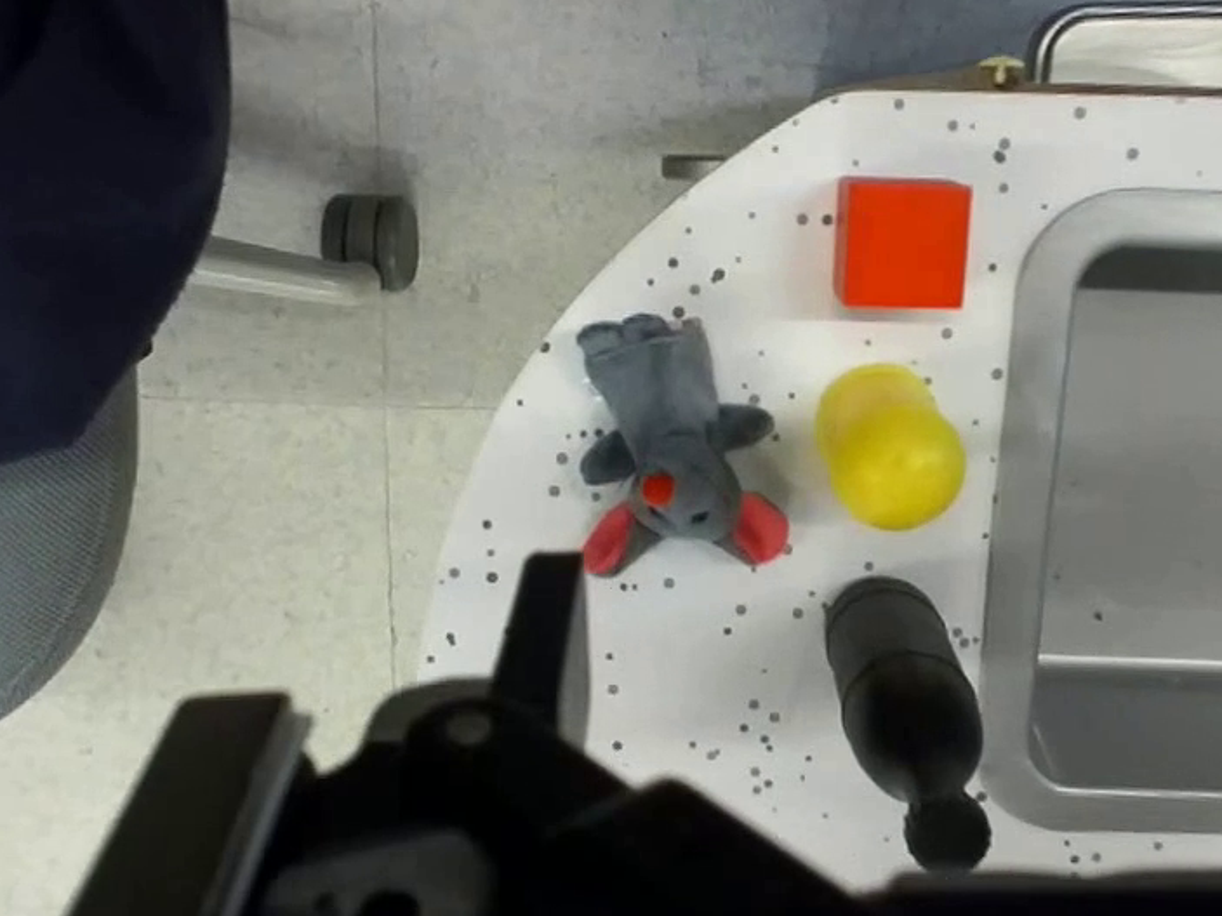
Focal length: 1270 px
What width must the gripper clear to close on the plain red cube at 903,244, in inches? Roughly 1.2 inches.
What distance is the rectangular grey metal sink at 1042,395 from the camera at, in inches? Roughly 13.3 inches.
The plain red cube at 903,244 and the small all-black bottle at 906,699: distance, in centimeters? Roughly 10.6 centimeters.
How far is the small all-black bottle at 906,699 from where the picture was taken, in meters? Roughly 0.286 meters.
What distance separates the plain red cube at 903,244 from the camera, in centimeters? Roughly 30.2 centimeters.
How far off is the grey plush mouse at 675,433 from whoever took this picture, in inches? Roughly 12.4 inches.
